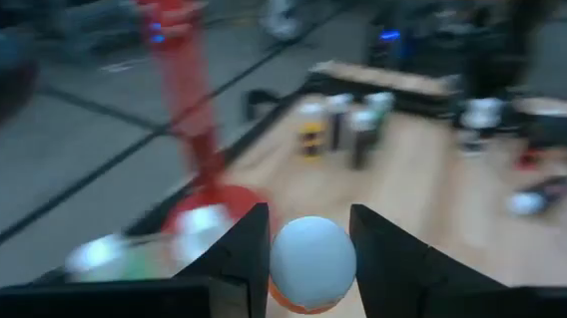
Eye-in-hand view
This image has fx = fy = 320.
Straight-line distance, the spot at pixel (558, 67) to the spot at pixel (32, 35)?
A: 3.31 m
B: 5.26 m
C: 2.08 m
B: 5.26 m
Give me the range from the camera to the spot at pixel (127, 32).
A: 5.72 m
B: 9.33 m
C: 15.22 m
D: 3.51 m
D: 3.51 m
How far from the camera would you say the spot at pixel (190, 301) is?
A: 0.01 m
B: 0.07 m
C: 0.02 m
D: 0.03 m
D: 0.03 m
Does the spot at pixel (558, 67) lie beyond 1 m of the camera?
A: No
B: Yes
B: Yes
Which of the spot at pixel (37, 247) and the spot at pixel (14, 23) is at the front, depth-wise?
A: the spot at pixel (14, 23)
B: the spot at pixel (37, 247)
B: the spot at pixel (37, 247)
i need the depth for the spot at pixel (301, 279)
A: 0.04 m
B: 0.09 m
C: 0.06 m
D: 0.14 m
B: 0.09 m
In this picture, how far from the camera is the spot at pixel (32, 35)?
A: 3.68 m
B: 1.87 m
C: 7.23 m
A: 3.68 m
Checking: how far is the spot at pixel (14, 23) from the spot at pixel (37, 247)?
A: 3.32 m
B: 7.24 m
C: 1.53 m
A: 3.32 m
